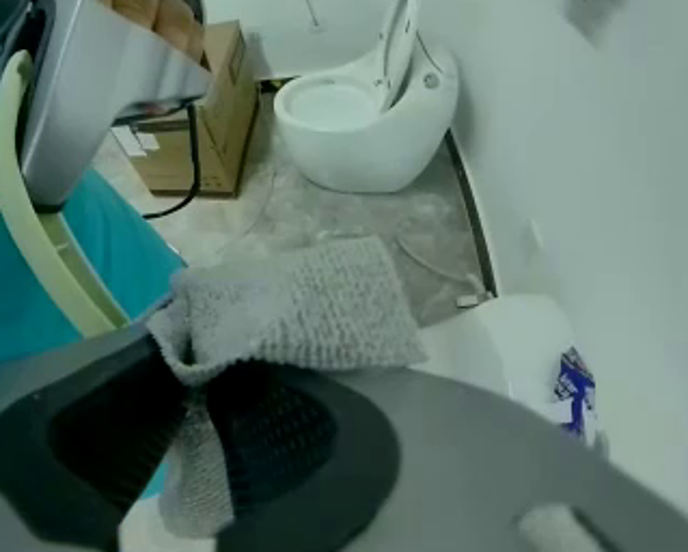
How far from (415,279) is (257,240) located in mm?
630

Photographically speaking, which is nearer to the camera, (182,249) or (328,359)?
(328,359)

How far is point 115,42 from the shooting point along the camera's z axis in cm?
7.2

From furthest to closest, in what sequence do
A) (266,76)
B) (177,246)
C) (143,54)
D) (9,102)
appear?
(266,76)
(177,246)
(143,54)
(9,102)

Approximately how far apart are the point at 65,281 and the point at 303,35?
1.798 meters

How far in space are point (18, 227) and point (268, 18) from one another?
176.3 cm

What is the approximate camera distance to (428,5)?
3.946 feet

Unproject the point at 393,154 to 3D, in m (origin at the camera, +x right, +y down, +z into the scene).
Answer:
(0.190, -0.409, 1.144)

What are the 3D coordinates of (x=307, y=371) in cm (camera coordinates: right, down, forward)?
(-0.8, 2.4, 8.7)

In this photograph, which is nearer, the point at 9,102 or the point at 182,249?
the point at 9,102

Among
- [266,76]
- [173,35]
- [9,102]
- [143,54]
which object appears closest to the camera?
[9,102]

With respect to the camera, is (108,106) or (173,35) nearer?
(108,106)

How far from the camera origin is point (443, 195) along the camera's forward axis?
4.705ft

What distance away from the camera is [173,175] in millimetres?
1250

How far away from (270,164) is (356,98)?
1.782 feet

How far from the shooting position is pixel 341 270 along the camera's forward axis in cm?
10.3

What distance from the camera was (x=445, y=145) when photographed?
5.023 feet

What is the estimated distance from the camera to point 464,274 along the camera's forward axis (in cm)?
130.8

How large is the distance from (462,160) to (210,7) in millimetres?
1430

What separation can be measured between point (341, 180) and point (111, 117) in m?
1.292

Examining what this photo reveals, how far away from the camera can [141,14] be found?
0.286 feet

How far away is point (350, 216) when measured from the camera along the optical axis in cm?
139.9

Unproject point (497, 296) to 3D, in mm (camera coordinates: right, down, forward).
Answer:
(518, 86, 1200)
